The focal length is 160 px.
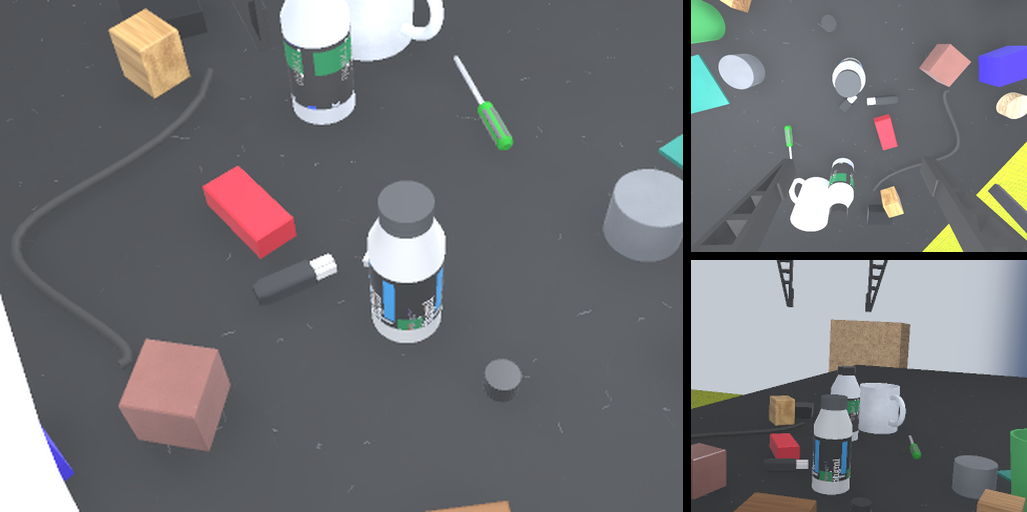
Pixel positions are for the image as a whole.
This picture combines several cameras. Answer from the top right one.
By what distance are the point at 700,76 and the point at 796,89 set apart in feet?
0.52

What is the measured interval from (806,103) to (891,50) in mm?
176

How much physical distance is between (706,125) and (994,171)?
0.64 metres

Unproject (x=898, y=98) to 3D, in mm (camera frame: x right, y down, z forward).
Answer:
(75, -51, 301)

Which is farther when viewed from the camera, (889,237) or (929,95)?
(889,237)

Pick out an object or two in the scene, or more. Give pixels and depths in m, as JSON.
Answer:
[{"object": "block", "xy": [885, 132], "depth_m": 0.308}, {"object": "cap", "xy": [829, 23], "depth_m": 0.234}, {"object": "cylinder", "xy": [741, 70], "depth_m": 0.239}, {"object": "plug", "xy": [847, 104], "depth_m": 0.290}, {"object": "bottle", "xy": [848, 78], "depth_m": 0.178}, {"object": "cube", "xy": [945, 63], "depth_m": 0.234}]

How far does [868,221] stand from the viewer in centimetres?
42.4

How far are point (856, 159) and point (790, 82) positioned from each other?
207mm

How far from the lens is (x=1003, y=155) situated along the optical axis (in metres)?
0.37

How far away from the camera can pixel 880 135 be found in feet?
1.02

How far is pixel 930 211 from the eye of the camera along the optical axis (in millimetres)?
448

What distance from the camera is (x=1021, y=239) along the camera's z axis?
6.0 centimetres

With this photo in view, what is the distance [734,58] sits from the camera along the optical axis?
0.23 metres

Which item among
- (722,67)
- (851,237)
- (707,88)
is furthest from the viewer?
(851,237)

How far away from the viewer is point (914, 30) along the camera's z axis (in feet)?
0.83

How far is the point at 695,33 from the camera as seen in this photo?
0.645ft

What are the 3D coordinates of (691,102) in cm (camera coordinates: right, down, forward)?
(-30.3, -4.4, 29.1)

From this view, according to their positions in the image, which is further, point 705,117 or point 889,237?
point 889,237
